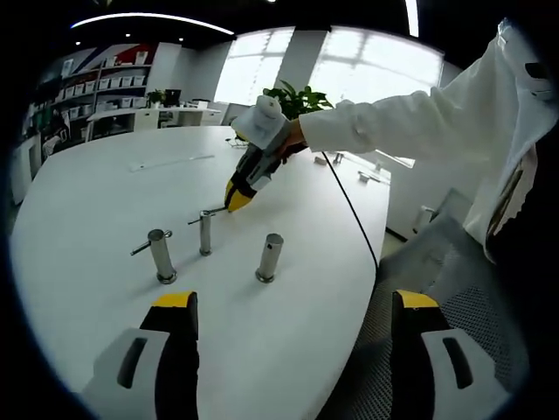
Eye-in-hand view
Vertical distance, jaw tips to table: 9 centimetres
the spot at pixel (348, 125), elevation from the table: 20 centimetres
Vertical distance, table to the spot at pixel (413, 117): 27 centimetres
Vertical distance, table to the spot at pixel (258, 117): 18 centimetres
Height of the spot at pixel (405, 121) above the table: 25 centimetres
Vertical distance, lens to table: 19 centimetres
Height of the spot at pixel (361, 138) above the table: 19 centimetres
